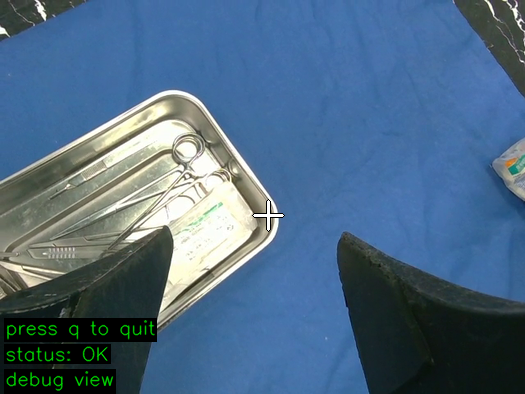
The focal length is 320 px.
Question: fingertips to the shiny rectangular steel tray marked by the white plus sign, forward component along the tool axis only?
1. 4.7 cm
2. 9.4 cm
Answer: 2. 9.4 cm

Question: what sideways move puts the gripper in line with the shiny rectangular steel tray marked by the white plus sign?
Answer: 1.1 cm to the right

